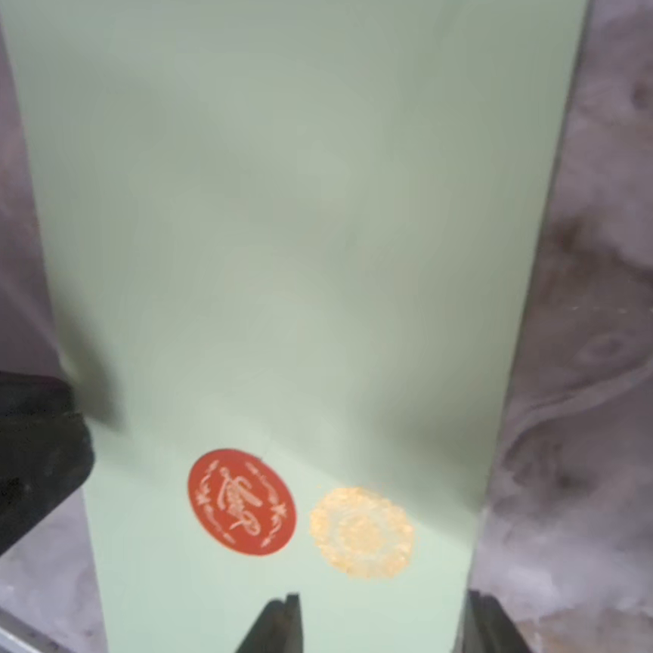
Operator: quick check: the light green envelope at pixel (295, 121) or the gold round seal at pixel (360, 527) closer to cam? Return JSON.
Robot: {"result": "light green envelope"}
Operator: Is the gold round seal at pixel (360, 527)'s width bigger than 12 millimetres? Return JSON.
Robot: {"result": true}
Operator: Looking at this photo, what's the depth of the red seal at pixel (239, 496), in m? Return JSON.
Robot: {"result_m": 0.131}
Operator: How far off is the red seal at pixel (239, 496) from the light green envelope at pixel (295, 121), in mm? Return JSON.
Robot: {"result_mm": 86}
